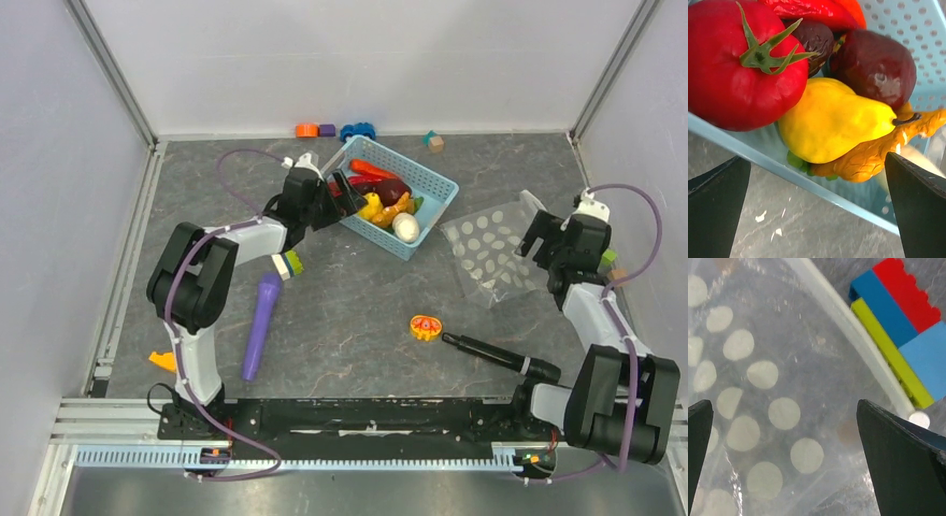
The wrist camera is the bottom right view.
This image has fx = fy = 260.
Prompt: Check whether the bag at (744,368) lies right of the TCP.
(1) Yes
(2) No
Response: (2) No

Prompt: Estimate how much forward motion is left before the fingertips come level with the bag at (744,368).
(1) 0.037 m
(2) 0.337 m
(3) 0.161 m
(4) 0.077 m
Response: (4) 0.077 m

